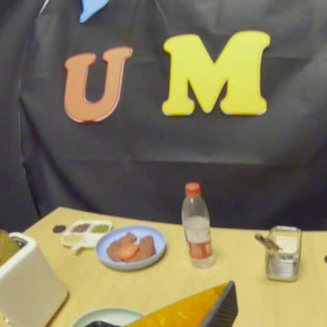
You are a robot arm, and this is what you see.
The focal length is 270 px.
Does the spot at pixel (117, 71) lie farther from the camera than the bottle at (197, 226)? Yes
Does the spot at pixel (314, 73) lie farther from the camera than the spot at pixel (93, 147)? No
Does the spot at pixel (98, 198) lie farther from the camera than the spot at pixel (303, 241)? Yes
Does the spot at pixel (244, 240) lie farther from the camera than the spot at pixel (219, 269)? Yes
